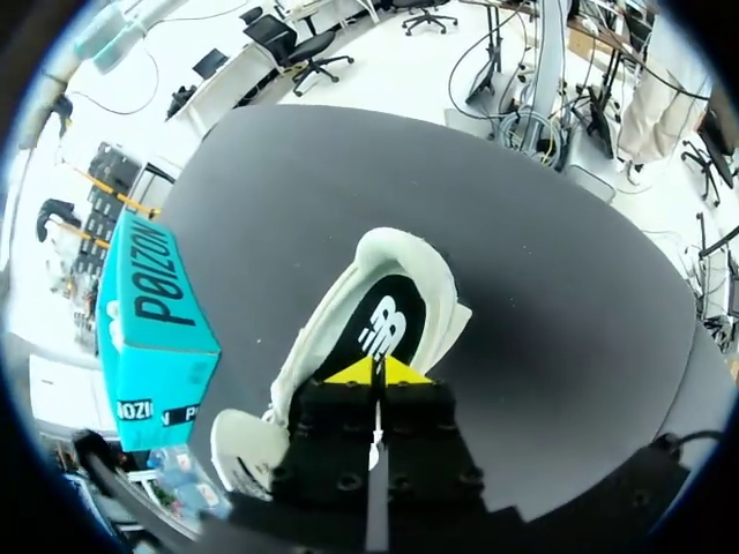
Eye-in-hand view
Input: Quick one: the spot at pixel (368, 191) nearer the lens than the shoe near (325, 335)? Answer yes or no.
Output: no
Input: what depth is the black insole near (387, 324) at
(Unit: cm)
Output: approx. 16.5 centimetres
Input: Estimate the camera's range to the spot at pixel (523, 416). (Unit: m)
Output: approx. 0.160 metres
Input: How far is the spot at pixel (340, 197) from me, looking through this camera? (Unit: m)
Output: approx. 0.281 metres
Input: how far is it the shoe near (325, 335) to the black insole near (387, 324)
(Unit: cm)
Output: approx. 4.3 centimetres
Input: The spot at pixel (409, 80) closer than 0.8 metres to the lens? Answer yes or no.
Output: no
